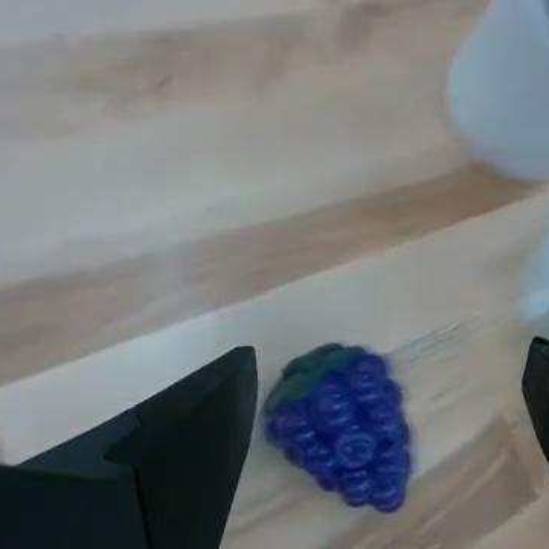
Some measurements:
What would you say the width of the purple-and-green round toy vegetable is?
Probably around 2.1 inches.
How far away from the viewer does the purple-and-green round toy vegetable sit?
Approximately 6.2 inches.
